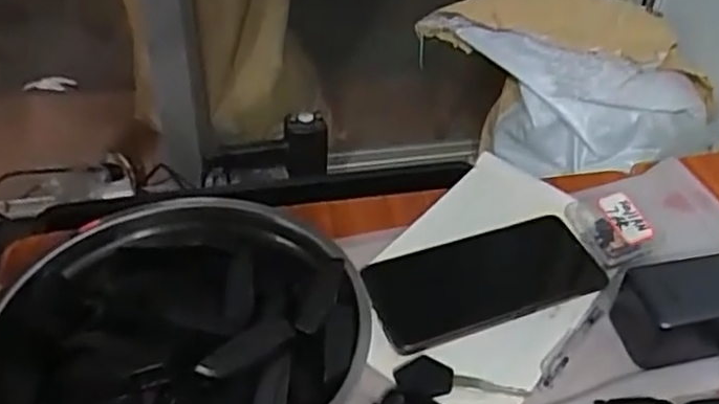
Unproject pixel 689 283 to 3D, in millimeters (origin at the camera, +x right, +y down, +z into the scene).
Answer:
(221, 55, 459)

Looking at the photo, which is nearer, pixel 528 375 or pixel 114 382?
pixel 114 382

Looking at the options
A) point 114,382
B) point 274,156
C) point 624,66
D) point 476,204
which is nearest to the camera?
point 114,382

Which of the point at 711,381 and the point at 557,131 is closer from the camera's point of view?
the point at 711,381

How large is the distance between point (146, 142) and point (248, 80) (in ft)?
1.24

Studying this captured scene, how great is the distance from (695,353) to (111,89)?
141.5 cm

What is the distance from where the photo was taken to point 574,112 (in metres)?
1.09

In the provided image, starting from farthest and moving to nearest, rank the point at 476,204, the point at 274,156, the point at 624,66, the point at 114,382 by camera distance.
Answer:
the point at 274,156
the point at 624,66
the point at 476,204
the point at 114,382

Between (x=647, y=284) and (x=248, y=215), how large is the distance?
0.27 m

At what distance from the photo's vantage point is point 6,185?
1338mm

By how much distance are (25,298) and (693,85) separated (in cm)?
99.8

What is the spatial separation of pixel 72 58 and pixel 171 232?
4.382 ft

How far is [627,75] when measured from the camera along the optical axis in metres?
1.07

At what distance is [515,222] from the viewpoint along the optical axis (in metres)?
0.55

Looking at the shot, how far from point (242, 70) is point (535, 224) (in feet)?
2.76

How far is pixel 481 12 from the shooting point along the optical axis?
1118 millimetres

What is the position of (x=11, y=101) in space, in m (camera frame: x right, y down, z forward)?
(-0.742, -0.221, 1.656)

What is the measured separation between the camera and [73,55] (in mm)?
1669

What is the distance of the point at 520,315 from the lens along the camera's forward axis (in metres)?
0.48

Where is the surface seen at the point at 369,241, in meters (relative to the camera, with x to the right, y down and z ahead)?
(0.009, 0.029, 0.540)

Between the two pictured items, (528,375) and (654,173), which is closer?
(528,375)

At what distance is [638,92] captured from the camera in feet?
3.52

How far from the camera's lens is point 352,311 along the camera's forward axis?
41.9cm
